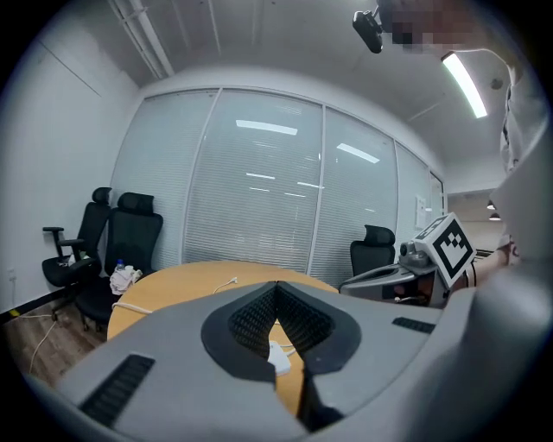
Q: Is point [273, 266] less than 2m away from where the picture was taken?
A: yep
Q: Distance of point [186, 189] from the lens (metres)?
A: 0.912m
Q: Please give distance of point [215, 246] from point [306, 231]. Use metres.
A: 0.733m
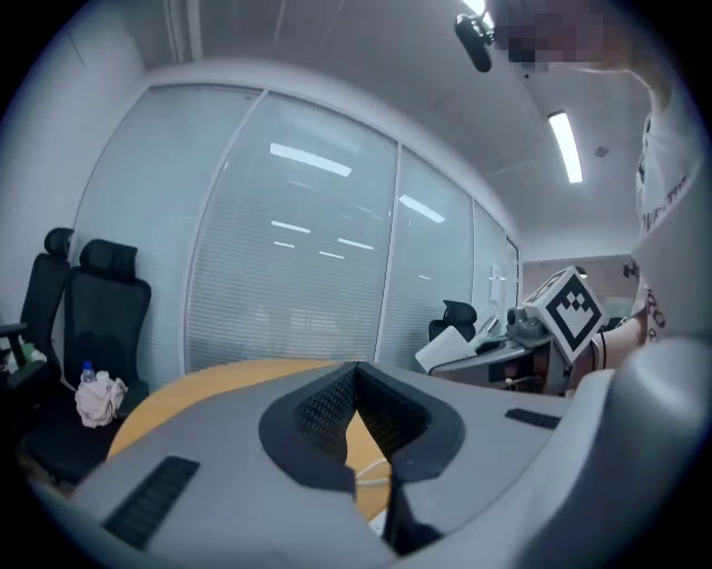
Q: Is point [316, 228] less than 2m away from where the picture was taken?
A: yep
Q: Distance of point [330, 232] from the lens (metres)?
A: 0.892m
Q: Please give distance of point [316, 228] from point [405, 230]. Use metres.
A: 0.606m
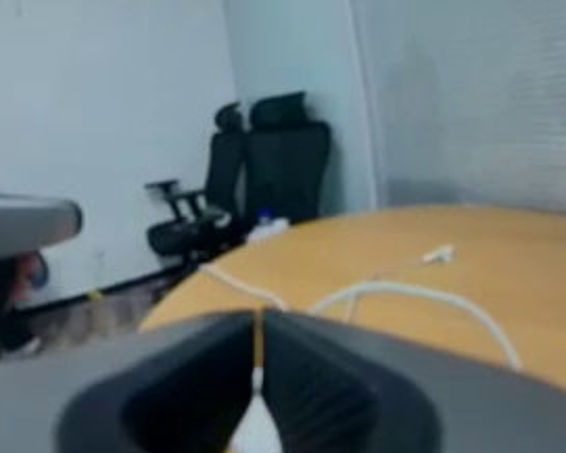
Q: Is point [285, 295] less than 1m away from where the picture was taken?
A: yep
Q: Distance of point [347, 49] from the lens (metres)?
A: 1.053m
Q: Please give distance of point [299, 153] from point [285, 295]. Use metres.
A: 0.893m
